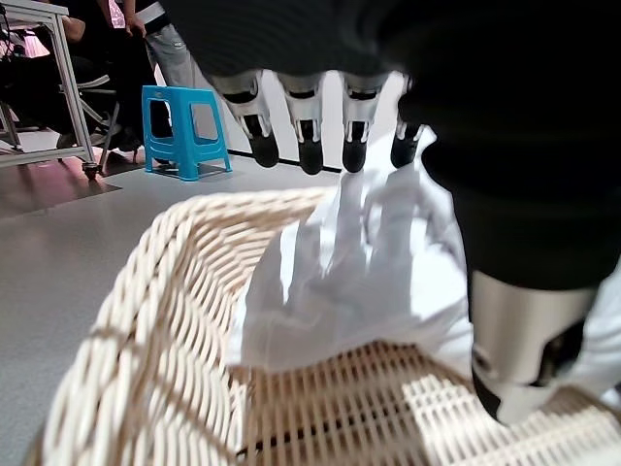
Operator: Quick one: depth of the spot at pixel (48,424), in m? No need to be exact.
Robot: ~0.10 m
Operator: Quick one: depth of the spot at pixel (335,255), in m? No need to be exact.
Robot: ~0.17 m
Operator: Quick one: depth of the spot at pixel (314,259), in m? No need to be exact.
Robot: ~0.17 m
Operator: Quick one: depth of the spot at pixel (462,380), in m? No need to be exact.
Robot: ~0.17 m
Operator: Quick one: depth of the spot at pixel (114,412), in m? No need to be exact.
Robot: ~0.10 m
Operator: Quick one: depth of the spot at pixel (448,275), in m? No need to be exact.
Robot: ~0.16 m
